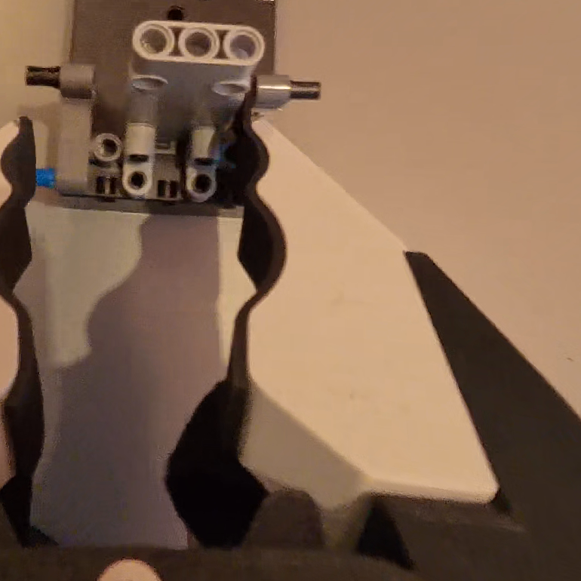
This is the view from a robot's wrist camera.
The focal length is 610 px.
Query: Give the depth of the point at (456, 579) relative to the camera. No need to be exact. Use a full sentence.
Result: The point at (456, 579) lies at roughly 7 centimeters from the camera.
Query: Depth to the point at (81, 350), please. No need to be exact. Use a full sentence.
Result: Measured from the camera, the point at (81, 350) is 17 centimeters away.
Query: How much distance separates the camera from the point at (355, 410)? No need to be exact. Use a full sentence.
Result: The z-distance from the camera to the point at (355, 410) is 8 centimeters.
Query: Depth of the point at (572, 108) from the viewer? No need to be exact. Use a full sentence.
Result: From where the picture was taken, the point at (572, 108) is about 22 centimeters away.
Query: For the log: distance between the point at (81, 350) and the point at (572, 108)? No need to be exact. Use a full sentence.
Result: The distance separating the point at (81, 350) and the point at (572, 108) is roughly 17 centimeters.
